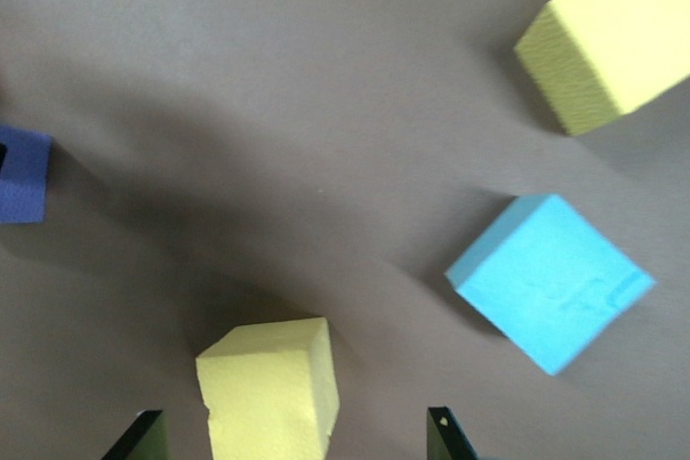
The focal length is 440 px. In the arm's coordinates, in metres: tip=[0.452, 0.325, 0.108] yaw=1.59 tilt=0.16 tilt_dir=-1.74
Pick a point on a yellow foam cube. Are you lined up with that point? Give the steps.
Yellow foam cube: at (267, 377)
Going straight down, the gripper lands at: (325, 359)
Error right in the image ≈ -0.024 m
Error up in the image ≈ -0.004 m
Image right, in the arm's axes = (cos(yaw), sin(yaw)) = (cos(1.59), sin(1.59)) = (-0.019, 1.000)
Image up, in the arm's axes = (-sin(yaw), cos(yaw)) = (-1.000, -0.019)
Move = error right · image right + error up · image up = -0.024 · (-0.019, 1.000) + (-0.004) · (-1.000, -0.019) = (0.004, -0.024) m
Goal = tip + move = (0.452, 0.325) + (0.004, -0.024) = (0.456, 0.301) m
Distance to move = √(0.004² + (-0.024)²) = 0.024 m
Lined up (within 0.02 m)? 0.024 ≥ 0.02, so no
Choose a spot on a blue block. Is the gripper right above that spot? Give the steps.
Blue block: at (542, 274)
Going straight down, the gripper lands at: (325, 359)
Error right in the image ≈ 0.101 m
Error up in the image ≈ 0.046 m
Image right, in the arm's axes = (cos(yaw), sin(yaw)) = (cos(1.59), sin(1.59)) = (-0.019, 1.000)
Image up, in the arm's axes = (-sin(yaw), cos(yaw)) = (-1.000, -0.019)
Move = error right · image right + error up · image up = 0.101 · (-0.019, 1.000) + 0.046 · (-1.000, -0.019) = (-0.048, 0.100) m
Goal = tip + move = (0.452, 0.325) + (-0.048, 0.100) = (0.404, 0.425) m
Distance to move = √((-0.048)² + 0.100²) = 0.111 m
Lined up (within 0.02 m)? 0.111 ≥ 0.02, so no
